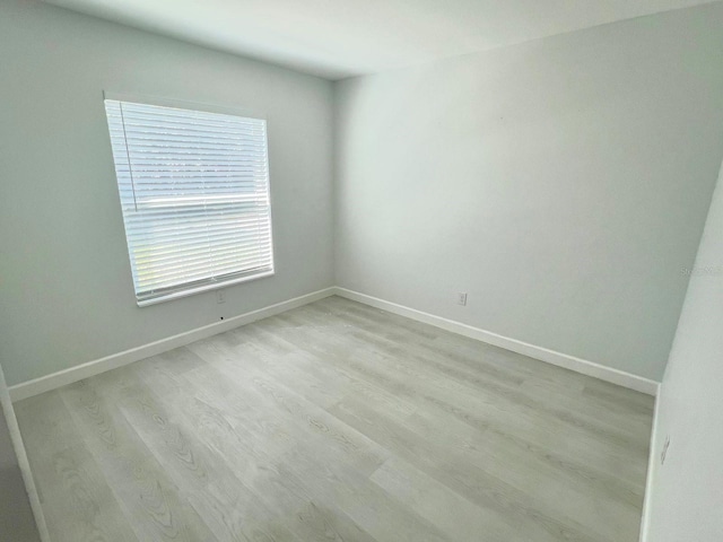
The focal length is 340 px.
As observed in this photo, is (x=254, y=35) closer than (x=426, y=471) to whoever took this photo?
No

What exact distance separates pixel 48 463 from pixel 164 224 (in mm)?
1609

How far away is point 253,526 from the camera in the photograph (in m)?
1.40

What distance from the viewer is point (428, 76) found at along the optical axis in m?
2.91

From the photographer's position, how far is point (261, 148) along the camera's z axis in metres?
3.15

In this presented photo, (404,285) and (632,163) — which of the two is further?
(404,285)

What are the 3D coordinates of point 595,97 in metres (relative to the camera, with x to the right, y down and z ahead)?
(1.51, -1.12, 2.20)

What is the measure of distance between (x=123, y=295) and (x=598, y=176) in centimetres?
343

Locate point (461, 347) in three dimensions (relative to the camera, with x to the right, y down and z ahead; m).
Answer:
(0.86, 0.65, 2.92)

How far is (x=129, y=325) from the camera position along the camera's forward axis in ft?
8.45

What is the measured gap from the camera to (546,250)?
2.58 meters

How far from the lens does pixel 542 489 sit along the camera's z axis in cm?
159

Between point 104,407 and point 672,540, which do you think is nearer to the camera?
point 672,540

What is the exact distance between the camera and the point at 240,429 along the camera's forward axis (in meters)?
1.94

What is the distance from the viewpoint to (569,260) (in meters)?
2.48

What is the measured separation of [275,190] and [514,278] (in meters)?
2.31

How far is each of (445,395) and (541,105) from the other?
83.7 inches

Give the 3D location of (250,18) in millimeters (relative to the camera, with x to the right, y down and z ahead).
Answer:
(-677, -1537, 2076)

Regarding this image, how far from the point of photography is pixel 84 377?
7.83 ft

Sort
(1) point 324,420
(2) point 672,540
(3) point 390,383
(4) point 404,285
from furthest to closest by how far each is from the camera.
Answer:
(4) point 404,285
(3) point 390,383
(1) point 324,420
(2) point 672,540

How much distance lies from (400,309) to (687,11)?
2.87 meters

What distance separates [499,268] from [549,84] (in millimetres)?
1363

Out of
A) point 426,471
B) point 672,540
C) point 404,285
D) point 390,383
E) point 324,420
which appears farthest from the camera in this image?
point 404,285
